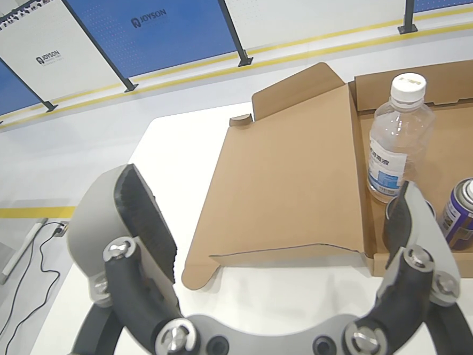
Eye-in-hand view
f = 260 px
Suppose a fan blew on the bottle near column 402, row 124 from the side that faces the centre of the picture. Which way would it get pushed, left or right? -> right
Should a planner that only sees the left half of the picture be able to grasp the bottle near column 402, row 124? -> no
